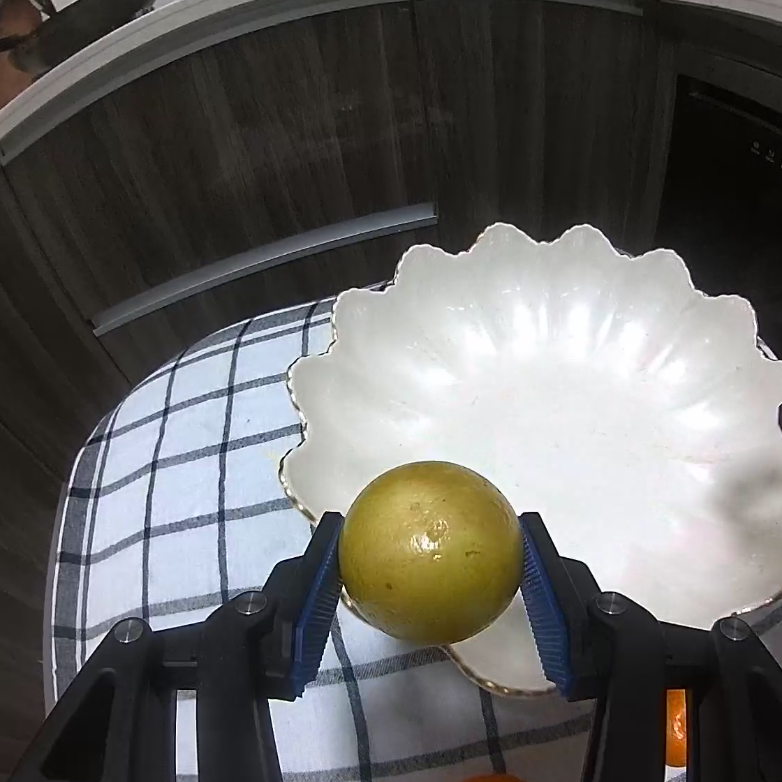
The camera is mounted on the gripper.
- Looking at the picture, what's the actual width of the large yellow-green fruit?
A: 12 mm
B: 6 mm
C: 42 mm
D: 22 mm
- C: 42 mm
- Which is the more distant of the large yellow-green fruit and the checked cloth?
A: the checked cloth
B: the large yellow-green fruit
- A: the checked cloth
